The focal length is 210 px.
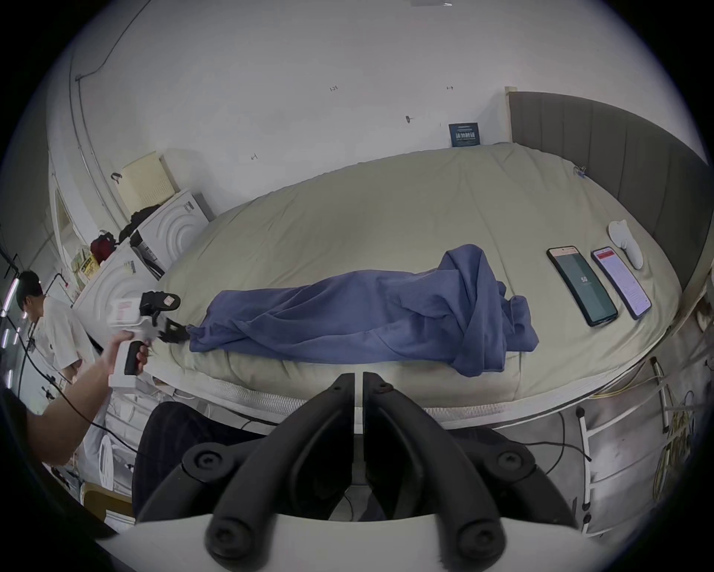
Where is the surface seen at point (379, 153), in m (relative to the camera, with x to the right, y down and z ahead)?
(0.128, -0.763, 1.056)

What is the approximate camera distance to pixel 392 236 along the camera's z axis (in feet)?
1.413

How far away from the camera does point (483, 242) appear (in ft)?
1.118

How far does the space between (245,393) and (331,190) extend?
74.3 centimetres

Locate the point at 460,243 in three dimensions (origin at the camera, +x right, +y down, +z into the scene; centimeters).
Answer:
(19.1, -7.9, 35.6)

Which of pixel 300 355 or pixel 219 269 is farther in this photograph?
pixel 219 269

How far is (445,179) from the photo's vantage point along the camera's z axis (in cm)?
56.7

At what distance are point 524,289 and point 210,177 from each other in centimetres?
187.4

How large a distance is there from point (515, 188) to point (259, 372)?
71.5cm

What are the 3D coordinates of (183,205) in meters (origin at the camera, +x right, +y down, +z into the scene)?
(-1.264, -0.590, 1.126)

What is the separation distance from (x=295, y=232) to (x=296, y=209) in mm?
206

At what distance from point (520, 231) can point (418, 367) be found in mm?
337

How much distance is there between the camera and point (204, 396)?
1.178ft

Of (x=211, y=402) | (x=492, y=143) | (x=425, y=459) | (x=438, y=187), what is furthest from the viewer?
(x=492, y=143)

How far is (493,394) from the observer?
7.69 inches

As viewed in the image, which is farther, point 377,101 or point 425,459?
point 377,101

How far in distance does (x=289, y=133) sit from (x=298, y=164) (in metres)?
0.207

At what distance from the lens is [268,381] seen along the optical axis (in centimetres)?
28.0

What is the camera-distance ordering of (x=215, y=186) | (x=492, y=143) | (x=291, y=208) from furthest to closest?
(x=215, y=186), (x=492, y=143), (x=291, y=208)

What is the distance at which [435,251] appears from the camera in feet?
1.194

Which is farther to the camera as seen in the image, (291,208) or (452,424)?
(291,208)

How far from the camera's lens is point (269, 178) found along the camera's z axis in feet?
4.011

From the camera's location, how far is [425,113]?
85.0 cm
